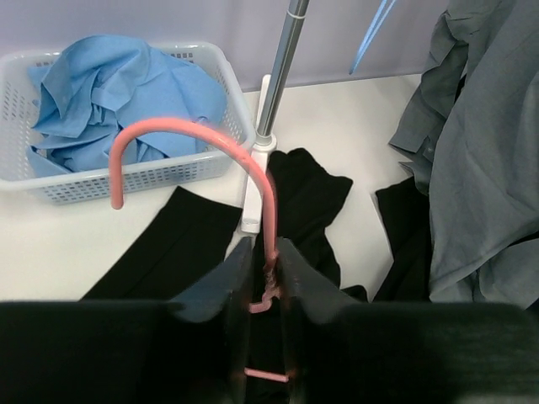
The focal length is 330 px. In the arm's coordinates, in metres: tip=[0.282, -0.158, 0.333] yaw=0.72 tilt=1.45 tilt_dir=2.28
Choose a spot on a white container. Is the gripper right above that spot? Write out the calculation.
White container: at (76, 187)
Going straight down, the gripper lands at: (229, 358)
Error right in the image ≈ -0.227 m
Error up in the image ≈ 0.195 m
Image right, in the arm's axes = (cos(yaw), sin(yaw)) = (cos(0.72), sin(0.72)) = (0.752, 0.659)
Image up, in the arm's axes = (-sin(yaw), cos(yaw)) = (-0.659, 0.752)
Move = error right × image right + error up × image up = -0.227 × (0.752, 0.659) + 0.195 × (-0.659, 0.752) = (-0.299, -0.003) m
New position = tip + move = (0.282, -0.158) + (-0.299, -0.003) = (-0.017, -0.161) m
Distance to move = √((-0.299)² + (-0.003)²) = 0.299 m
Lined up (within 0.02 m)? 0.299 ≥ 0.02, so no
